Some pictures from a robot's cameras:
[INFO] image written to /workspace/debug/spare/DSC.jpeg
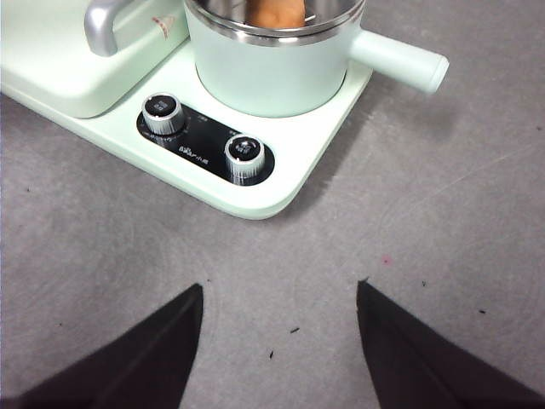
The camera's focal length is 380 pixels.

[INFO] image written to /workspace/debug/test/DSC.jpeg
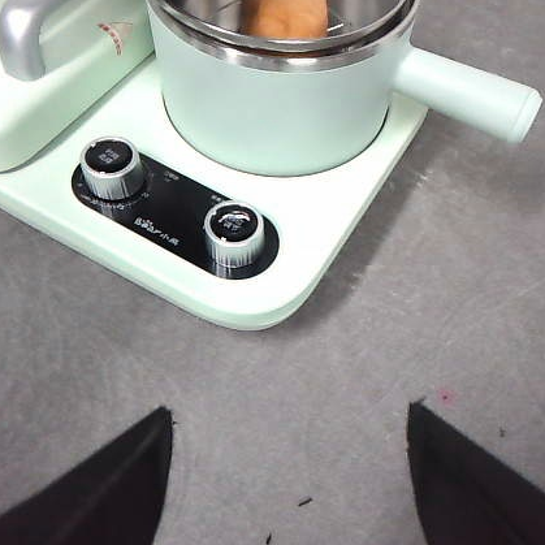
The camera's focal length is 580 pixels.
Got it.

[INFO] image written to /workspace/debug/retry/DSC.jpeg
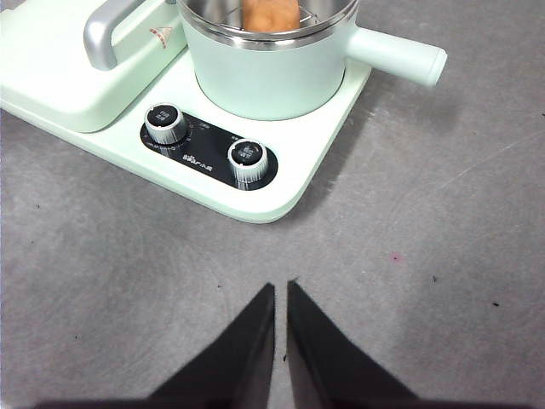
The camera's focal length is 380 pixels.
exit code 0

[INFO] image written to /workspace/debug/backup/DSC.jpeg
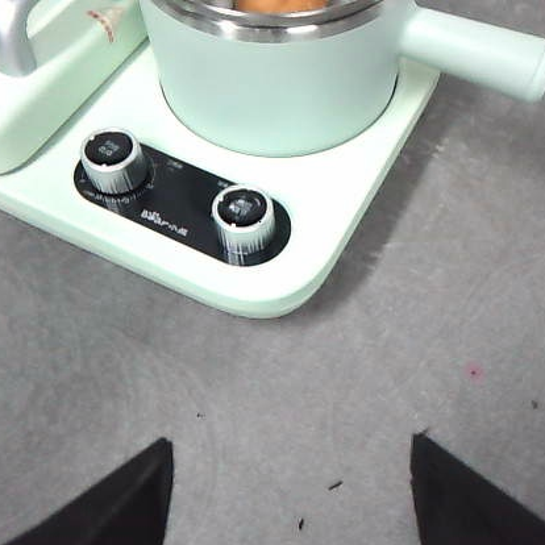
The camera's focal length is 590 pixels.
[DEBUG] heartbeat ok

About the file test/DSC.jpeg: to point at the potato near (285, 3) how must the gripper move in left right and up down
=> 0.1 inches left, 3.9 inches up
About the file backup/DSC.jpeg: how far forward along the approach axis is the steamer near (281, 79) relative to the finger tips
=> 8.9 inches
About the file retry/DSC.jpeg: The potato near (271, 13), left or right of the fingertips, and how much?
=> 0.3 inches left
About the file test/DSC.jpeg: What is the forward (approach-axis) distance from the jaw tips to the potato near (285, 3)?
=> 10.2 inches
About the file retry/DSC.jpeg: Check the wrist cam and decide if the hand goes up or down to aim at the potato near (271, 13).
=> up
